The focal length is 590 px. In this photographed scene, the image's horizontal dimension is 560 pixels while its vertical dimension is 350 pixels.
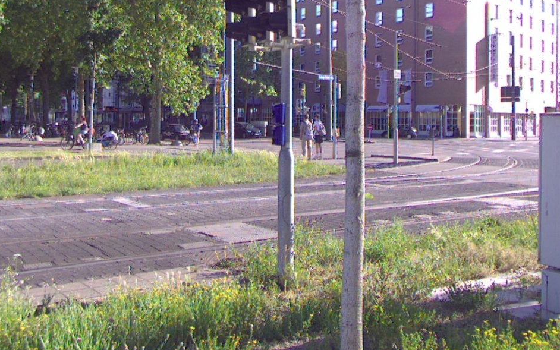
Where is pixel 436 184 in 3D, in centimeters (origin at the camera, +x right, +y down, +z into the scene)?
(380, 18, 1513)

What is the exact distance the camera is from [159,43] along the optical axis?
3808 centimetres

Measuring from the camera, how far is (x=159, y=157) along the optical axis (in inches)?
743

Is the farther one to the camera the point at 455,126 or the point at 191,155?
the point at 455,126

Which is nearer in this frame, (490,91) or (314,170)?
(314,170)

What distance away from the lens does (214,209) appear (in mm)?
10278

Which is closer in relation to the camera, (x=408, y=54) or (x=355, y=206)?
(x=355, y=206)

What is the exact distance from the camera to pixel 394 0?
253 ft

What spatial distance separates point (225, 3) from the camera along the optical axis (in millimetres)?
5909

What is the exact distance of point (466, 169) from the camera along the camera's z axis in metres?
19.9

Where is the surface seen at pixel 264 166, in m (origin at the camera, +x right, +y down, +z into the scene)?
(-0.52, -0.26, 18.28)

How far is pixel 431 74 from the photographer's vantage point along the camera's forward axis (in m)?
74.0

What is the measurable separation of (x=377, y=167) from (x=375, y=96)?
184 feet

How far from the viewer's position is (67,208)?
10.0m

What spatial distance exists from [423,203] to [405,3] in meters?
68.7

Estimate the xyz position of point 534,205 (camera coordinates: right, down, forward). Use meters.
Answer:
(1.84, 0.20, 4.59)

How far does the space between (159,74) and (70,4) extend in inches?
356

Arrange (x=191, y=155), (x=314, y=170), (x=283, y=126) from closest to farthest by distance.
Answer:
(x=283, y=126), (x=314, y=170), (x=191, y=155)

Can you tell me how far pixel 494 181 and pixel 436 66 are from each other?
60181 mm

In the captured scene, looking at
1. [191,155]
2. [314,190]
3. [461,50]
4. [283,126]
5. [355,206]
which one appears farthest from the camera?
[461,50]

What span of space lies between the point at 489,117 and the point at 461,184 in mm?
65759

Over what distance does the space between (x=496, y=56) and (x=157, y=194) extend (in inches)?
2877

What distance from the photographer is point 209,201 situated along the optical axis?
36.5ft
